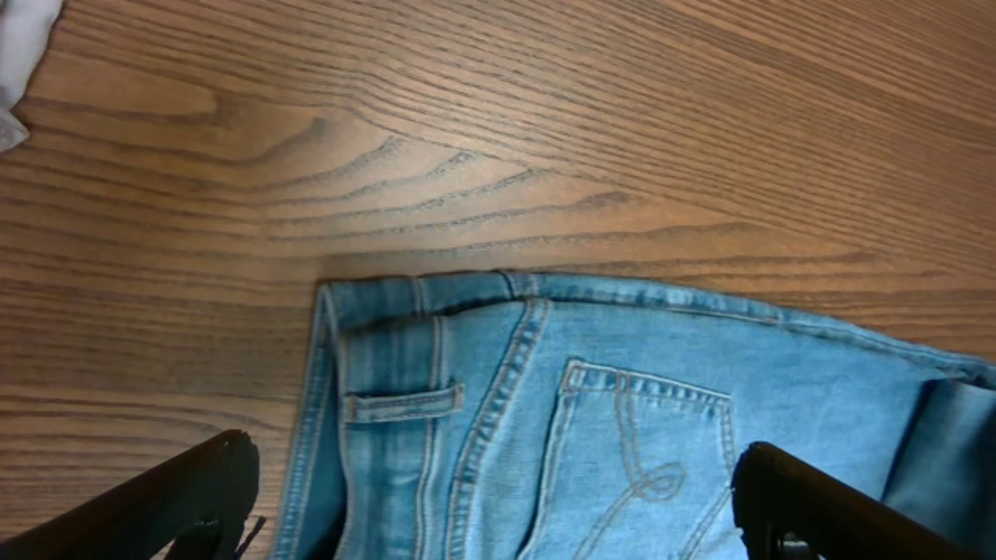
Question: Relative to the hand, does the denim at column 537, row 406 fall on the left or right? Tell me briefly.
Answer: Right.

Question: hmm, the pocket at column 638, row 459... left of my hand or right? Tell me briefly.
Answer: Right, no doubt.

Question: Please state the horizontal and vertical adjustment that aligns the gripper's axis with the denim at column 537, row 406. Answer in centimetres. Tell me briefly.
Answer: Go 1.9 centimeters right and 9.0 centimeters down.

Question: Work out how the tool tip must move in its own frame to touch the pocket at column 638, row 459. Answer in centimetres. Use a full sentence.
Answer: It's 7.5 centimeters right, 13.3 centimeters down and 13.0 centimeters forward in the gripper's frame.

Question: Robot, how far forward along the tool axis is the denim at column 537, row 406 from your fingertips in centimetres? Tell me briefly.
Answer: Around 12.2 centimeters forward.

